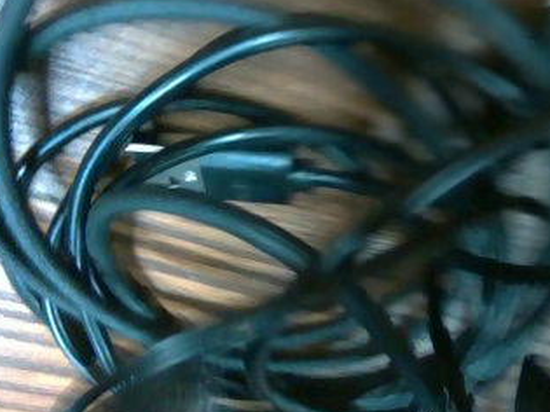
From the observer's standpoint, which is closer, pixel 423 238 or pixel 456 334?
pixel 423 238

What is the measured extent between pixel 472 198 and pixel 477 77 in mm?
25

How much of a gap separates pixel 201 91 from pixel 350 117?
0.027m

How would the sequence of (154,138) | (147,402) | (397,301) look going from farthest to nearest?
(397,301) > (154,138) > (147,402)

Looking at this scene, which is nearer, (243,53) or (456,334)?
(243,53)

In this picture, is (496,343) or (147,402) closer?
(147,402)

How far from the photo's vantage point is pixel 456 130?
0.102 metres

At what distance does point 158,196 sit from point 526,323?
0.087m

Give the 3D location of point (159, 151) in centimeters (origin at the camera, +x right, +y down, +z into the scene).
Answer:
(-1.9, -1.0, 10.3)

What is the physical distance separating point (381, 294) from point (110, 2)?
3.01 inches

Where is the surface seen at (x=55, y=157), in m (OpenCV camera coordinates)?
(-0.038, -0.009, 0.107)

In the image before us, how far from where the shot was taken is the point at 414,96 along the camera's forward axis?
0.099 metres

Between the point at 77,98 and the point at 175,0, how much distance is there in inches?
1.00

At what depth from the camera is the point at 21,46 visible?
9.5 centimetres

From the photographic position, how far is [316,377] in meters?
0.134

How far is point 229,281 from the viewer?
0.125m

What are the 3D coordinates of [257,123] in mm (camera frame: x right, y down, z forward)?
(-3, -15, 103)

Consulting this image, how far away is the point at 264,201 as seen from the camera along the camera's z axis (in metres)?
0.110

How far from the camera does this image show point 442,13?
0.093 metres

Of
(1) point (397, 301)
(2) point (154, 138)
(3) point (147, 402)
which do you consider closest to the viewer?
(3) point (147, 402)

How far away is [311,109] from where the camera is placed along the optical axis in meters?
0.103

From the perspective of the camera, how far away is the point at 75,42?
0.097 meters

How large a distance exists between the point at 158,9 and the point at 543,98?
0.220 ft
